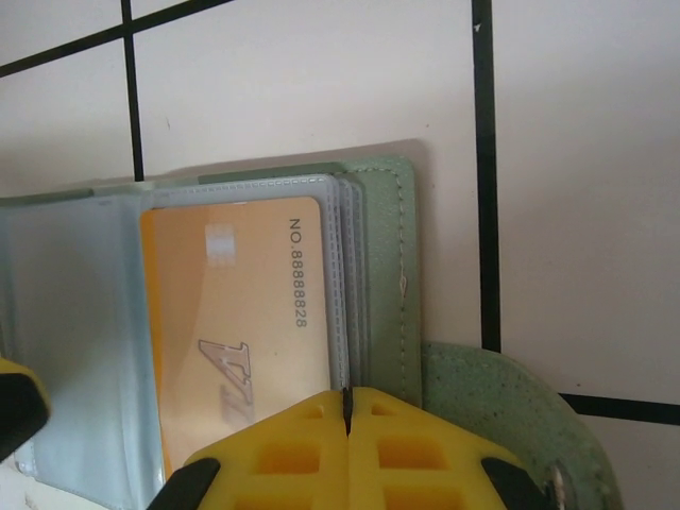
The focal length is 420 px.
Q1. How far does the camera sit from the spot at (135,311)? Give it in centimetres. A rough figure will do.
A1. 12cm

Q2. how much behind the spot at (483,52) is the spot at (17,186)
Give it in centimetres. A rough figure will do.
A2. 7cm

Q3. Report the point-to-point distance between the spot at (403,47) and the spot at (548,47). Give it in centimetres. A rough figure will do.
A3. 3cm

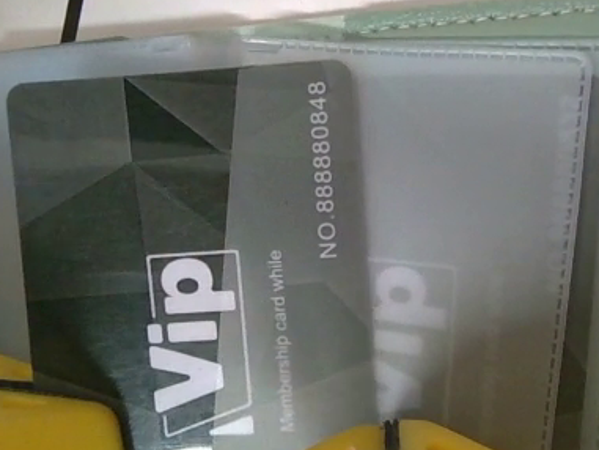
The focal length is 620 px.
Q4. How far does the camera sit from the spot at (335,22)? Give it in centimetres. A rough figure will do.
A4. 10cm

Q5. Report the point-to-point distance between the spot at (187,449) and the spot at (418,213). Give it in centimetres. A rough figure will do.
A5. 5cm

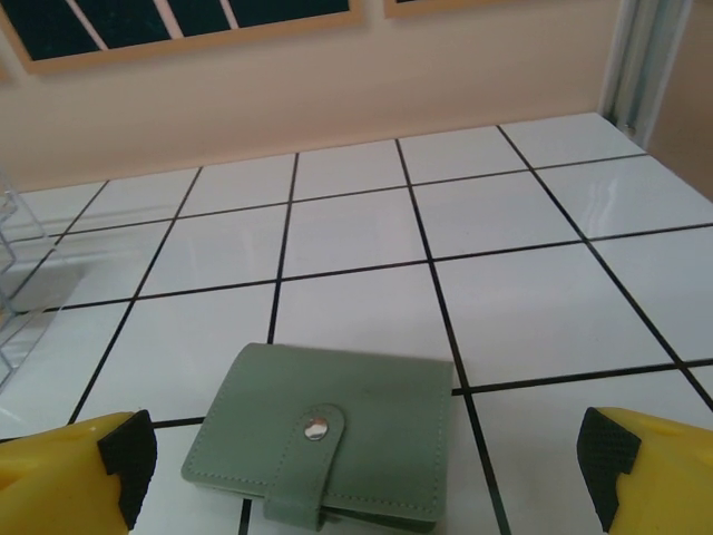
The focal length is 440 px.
Q6. How far does the camera sit from the spot at (133,318)? Give it in centimetres. A rough figure will do.
A6. 28cm

Q7. Report the point-to-point distance between the spot at (282,319) and the spot at (437,441). Give it in centimetres. A rough figure will do.
A7. 12cm

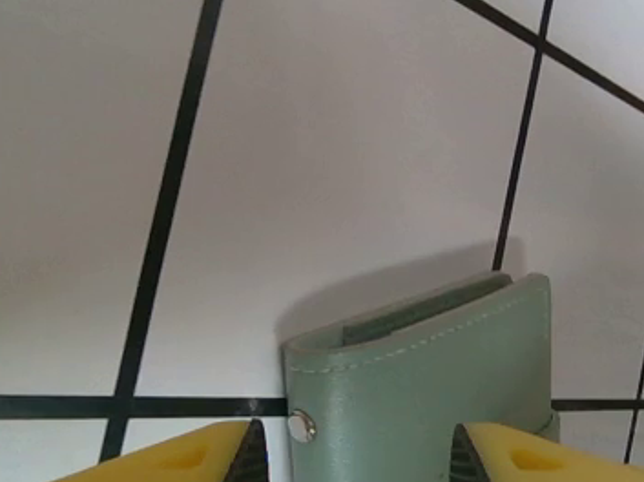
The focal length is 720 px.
Q8. How far does the camera sit from the spot at (73,28)? Give it in centimetres. A rough figure will do.
A8. 11cm

Q9. Report the point-to-point distance between the spot at (81,433) and the spot at (373,143). Give it in centimetres. A rough figure will do.
A9. 8cm

